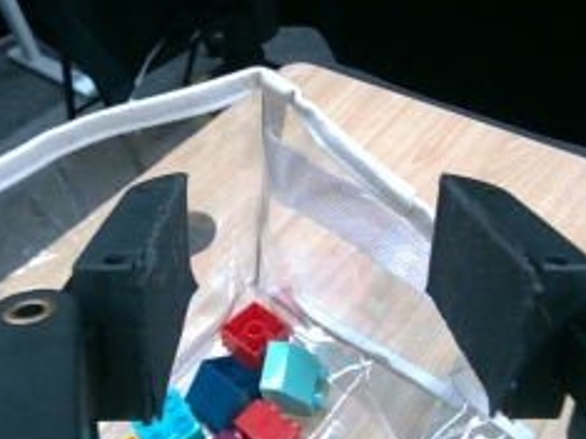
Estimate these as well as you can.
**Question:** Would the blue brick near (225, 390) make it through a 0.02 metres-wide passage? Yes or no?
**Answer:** No

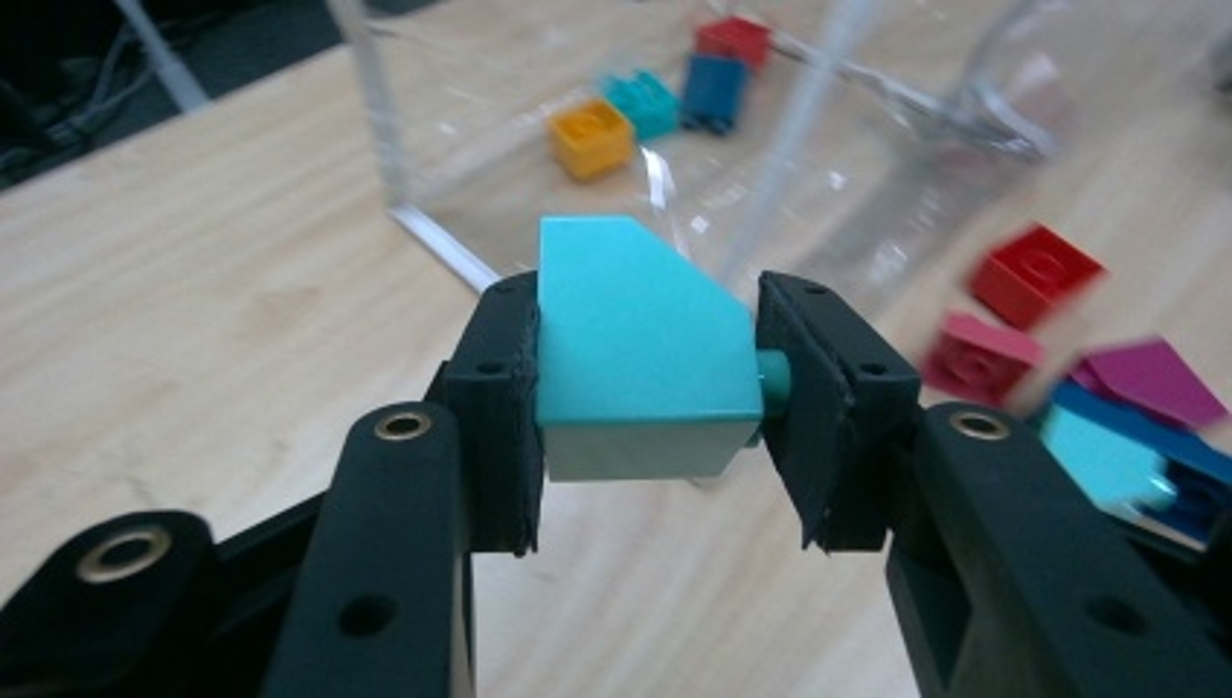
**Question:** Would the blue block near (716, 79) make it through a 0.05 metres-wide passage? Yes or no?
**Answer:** Yes

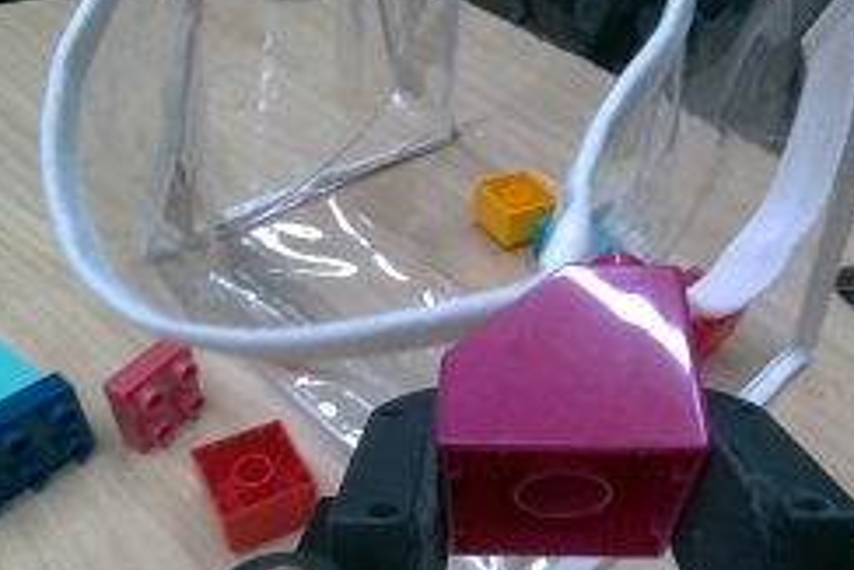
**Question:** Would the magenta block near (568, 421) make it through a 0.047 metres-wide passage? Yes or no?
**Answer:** Yes

